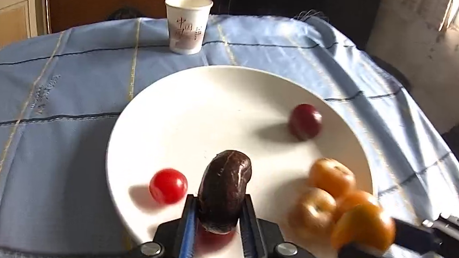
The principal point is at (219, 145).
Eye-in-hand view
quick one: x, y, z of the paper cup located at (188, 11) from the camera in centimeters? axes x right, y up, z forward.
(-4.2, 18.7, 32.0)
